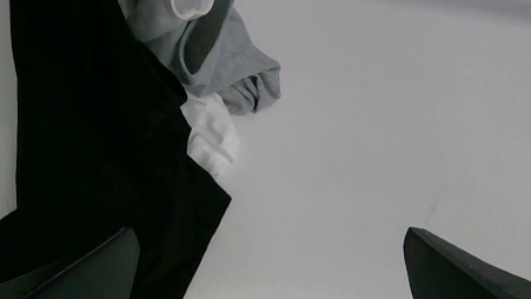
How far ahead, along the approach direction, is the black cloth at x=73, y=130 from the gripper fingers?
roughly 175 mm
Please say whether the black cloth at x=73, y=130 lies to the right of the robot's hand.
no
